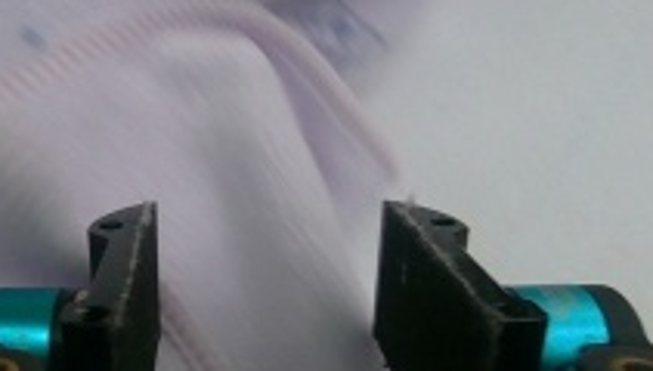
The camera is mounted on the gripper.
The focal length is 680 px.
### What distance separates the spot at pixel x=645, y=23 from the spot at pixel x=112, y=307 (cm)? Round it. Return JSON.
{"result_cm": 24}

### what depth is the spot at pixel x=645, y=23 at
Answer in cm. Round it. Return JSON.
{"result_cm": 26}

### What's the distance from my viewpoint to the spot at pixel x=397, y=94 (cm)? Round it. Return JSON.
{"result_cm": 21}

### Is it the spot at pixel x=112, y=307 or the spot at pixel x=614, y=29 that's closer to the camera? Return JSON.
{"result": "spot at pixel x=112, y=307"}

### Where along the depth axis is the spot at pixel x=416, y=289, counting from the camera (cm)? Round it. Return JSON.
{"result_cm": 10}

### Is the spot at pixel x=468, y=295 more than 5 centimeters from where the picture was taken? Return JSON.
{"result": true}

